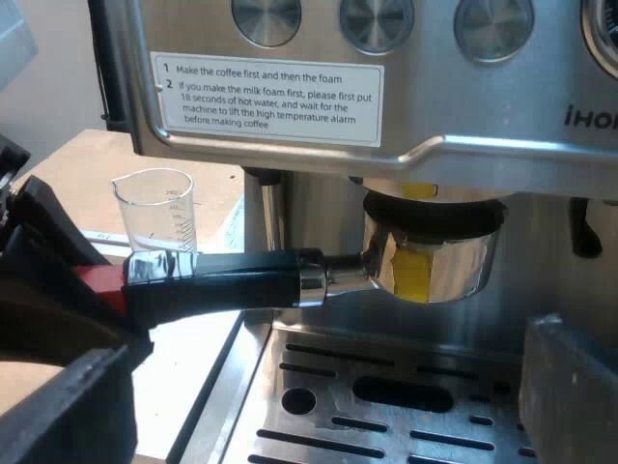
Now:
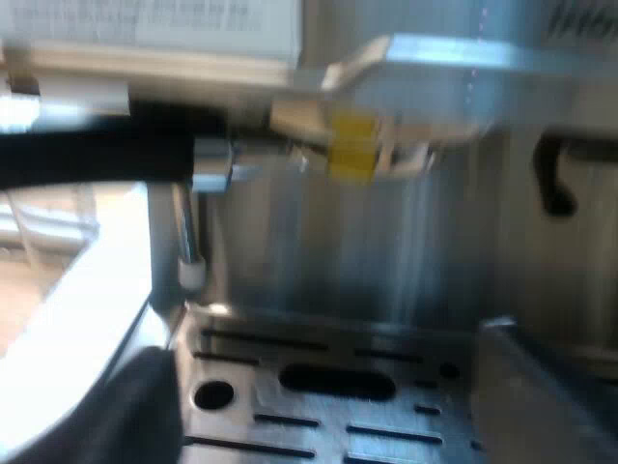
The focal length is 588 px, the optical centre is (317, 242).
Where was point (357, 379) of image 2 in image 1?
[420, 392]
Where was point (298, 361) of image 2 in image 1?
[369, 374]
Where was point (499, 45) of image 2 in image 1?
[523, 142]
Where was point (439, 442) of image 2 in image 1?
[492, 448]
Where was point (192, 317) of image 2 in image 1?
[278, 334]
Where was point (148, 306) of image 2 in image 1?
[242, 324]
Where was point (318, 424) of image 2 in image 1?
[386, 429]
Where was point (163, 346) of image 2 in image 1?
[256, 358]
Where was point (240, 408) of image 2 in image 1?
[321, 413]
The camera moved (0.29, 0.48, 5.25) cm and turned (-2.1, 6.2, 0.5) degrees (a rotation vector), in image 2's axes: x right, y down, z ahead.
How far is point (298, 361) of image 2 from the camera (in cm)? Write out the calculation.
In image 1: (369, 374)
Lens distortion: small
With the camera's turn undone = (369, 374) rotated by (2.1, -6.2, -0.5) degrees = (306, 351)
Shift in y = 351 - 361 = -10 px
Pixels from centre = 351 - 242 = 109 px
Depth = (focal length * move down - pixels from centre * move ahead) / shift = (588 * 0.48 - 109 * 5.25) / (-10) = (282.24 - 572.25) / (-10) = -290.01 / (-10) = 29.0 cm
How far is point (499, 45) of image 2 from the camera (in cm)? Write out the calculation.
In image 1: (523, 142)
Lens distortion: small
With the camera's turn undone = (523, 142) rotated by (2.1, -6.2, -0.5) degrees = (454, 122)
Shift in y = 122 - 45 = 77 px
Pixels from centre = 122 - 242 = -120 px
Depth = (focal length * move down - pixels from centre * move ahead) / shift = (588 * 0.48 - (-120) * 5.25) / 77 = (282.24 - (-630)) / 77 = 912.24 / 77 = 11.8 cm
